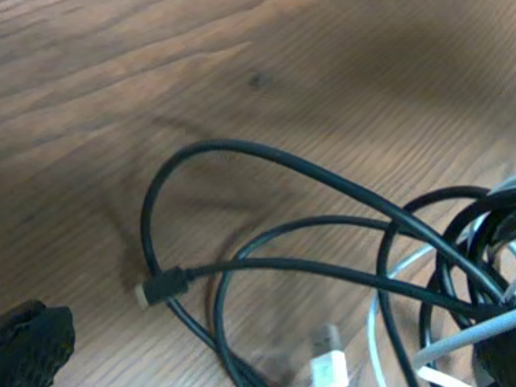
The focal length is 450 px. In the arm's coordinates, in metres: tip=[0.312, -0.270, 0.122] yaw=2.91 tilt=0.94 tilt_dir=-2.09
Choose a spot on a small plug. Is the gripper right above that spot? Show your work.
Small plug: pixel (165, 287)
Spot straight below the gripper: (170, 347)
Gap right in the image ≈ -0.007 m
Gap up in the image ≈ 0.025 m
Image right, in the arm's axes = (cos(yaw), sin(yaw)) = (cos(2.91), sin(2.91)) = (-0.973, 0.230)
Image up, in the arm's axes = (-sin(yaw), cos(yaw)) = (-0.230, -0.973)
Move = gap right × image right + gap up × image up = -0.007 × (-0.973, 0.230) + 0.025 × (-0.230, -0.973) = (0.001, -0.026) m
Goal = tip + move = (0.312, -0.270) + (0.001, -0.026) = (0.313, -0.296) m
Distance to move = √(0.001² + (-0.026)²) = 0.026 m
Lined up (within 0.02 m)? 0.026 ≥ 0.02, so no
